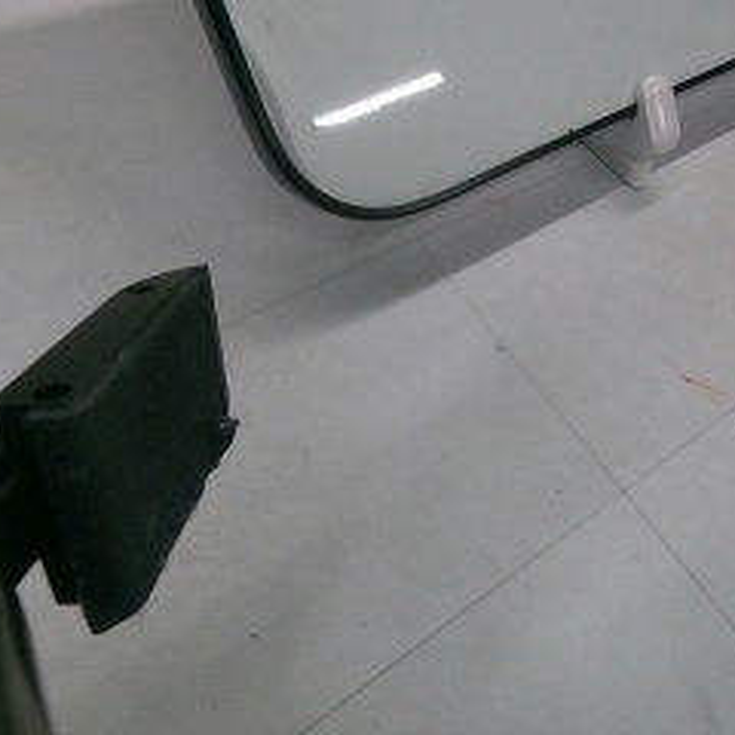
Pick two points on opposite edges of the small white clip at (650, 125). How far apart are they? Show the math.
Real size ≈ 2.8 cm
Edges: (612, 166), (675, 100)
Size in the image = √((675 − 612)² + (166 − 100)²) = 91 px
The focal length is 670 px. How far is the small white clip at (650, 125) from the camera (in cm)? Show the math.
Depth = focal length × real size ÷ size in the image = 670 × 2.8 ÷ 91 = 20.6 cm
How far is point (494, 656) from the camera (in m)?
0.14
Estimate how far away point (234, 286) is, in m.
0.18
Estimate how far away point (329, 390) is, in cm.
16.9
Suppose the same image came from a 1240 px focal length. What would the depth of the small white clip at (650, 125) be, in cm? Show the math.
Depth = focal length × real size ÷ size in the image = 1240 × 2.8 ÷ 91 = 38.2 cm
